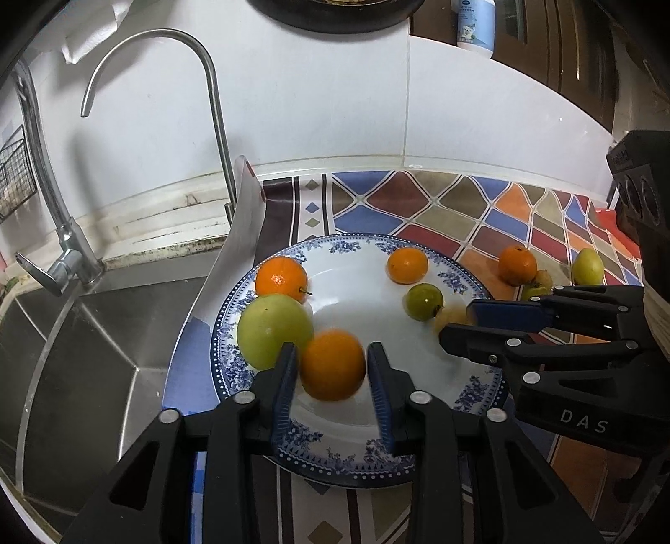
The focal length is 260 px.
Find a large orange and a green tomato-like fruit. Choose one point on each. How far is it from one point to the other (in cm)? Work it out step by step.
Large orange: at (280, 274), depth: about 18.0 cm
Green tomato-like fruit: at (273, 320), depth: about 14.1 cm
Difference across the image: about 2.7 cm
Depth difference = 18.0 - 14.1 = 3.9 cm
Straight-line distance = sqrt(difference across the image^2 + depth difference^2) = sqrt(2.7^2 + 3.9^2) = 4.7 cm
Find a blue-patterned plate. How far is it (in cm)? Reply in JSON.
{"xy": [331, 442], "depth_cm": 12.0}
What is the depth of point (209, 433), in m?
0.063
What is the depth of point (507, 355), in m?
0.090
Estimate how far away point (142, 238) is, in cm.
31.5
